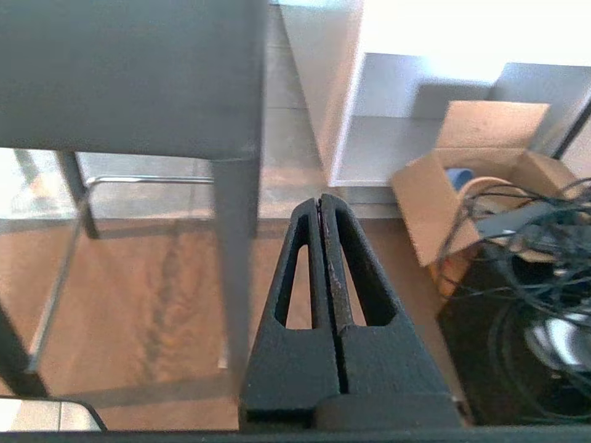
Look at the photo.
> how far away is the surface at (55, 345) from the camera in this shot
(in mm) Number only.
750
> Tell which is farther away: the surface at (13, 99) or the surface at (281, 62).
surface at (281, 62)
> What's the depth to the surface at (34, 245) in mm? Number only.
910
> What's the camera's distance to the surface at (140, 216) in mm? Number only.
1010
